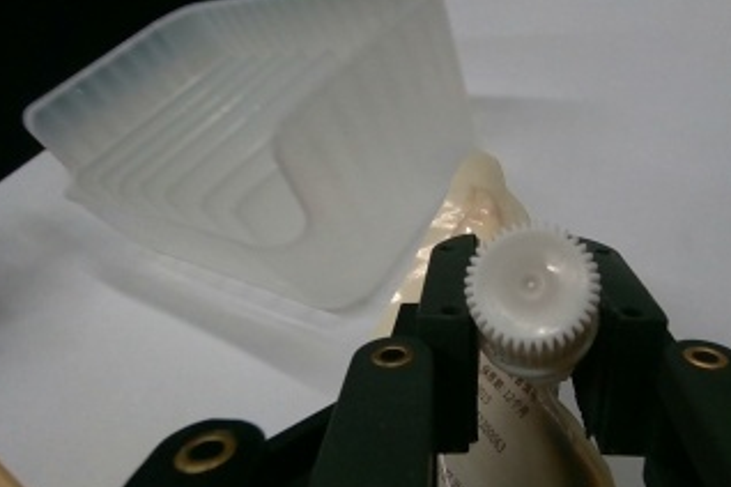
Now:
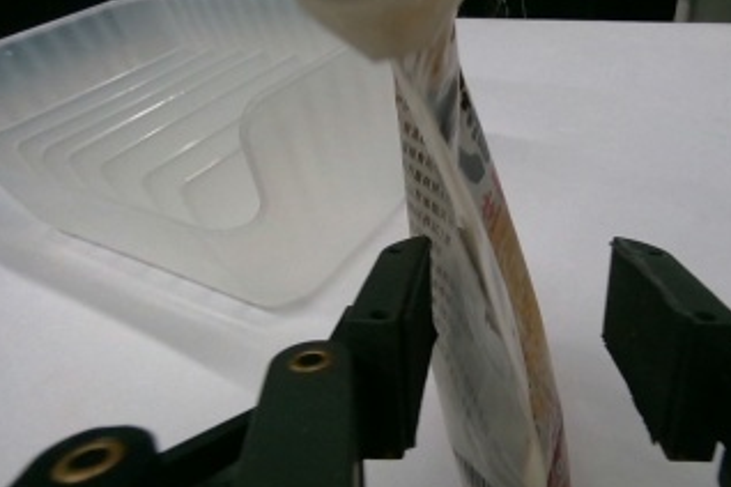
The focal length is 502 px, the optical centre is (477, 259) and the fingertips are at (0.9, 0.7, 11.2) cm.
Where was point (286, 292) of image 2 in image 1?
[345, 295]
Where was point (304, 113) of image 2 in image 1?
[337, 118]
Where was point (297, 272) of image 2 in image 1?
[352, 276]
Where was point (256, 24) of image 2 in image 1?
[288, 20]
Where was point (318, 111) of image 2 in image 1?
[349, 113]
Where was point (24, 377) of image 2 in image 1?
[134, 386]
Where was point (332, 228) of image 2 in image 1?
[380, 229]
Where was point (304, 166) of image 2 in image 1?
[344, 173]
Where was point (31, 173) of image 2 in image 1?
[113, 203]
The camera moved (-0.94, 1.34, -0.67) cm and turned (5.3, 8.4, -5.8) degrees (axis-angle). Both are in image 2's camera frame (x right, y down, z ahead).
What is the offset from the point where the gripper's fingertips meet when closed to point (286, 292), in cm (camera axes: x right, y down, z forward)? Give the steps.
Match in image 1: (345, 295)
Lens distortion: small
With the camera's turn undone = (345, 295) rotated by (-5.3, -8.4, 5.8) degrees = (255, 327)
Shift in y = 327 − 292 = 35 px
Pixels from centre = 327 − 259 = 68 px
Depth = (focal length × move down − pixels from centre × move ahead) / shift = (502 × 1.34 − 68 × (-0.67)) / 35 = (672.68 − (-45.56)) / 35 = 718.24 / 35 = 20.5 cm
Right of the camera = (x − centre x) × depth / focal length = (286 − 477) × 20.5 / 502 = -7.8 cm
Down from the camera = (y − centre y) × depth / focal length = (292 − 259) × 20.5 / 502 = 1.3 cm
Offset = (right, down, depth) − fingertips = (-7.8, 1.3, 20.5) − (0.9, 0.7, 11.2) = (-8.7, 0.6, 9.3) cm
Between the fingers? no
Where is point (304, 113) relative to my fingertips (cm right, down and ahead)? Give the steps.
Match in image 1: (337, 118)
Lens distortion: small
With the camera's turn undone = (337, 118) rotated by (-5.3, -8.4, 5.8) degrees = (272, 144)
Shift in x = 272 − 304 = -32 px
Pixels from centre = 272 − 477 = -205 px
Depth = (focal length × move right − pixels from centre × move ahead) / shift = (502 × (-0.94) − (-205) × (-0.67)) / (-32) = (-471.88 − 137.35) / (-32) = -609.23 / (-32) = 19.0 cm
Right of the camera = (x − centre x) × depth / focal length = (304 − 477) × 19.0 / 502 = -6.5 cm
Down from the camera = (y − centre y) × depth / focal length = (113 − 259) × 19.0 / 502 = -5.5 cm
Offset = (right, down, depth) − fingertips = (-6.5, -5.5, 19.0) − (0.9, 0.7, 11.2) = (-7.4, -6.2, 7.8) cm
Between the fingers? no
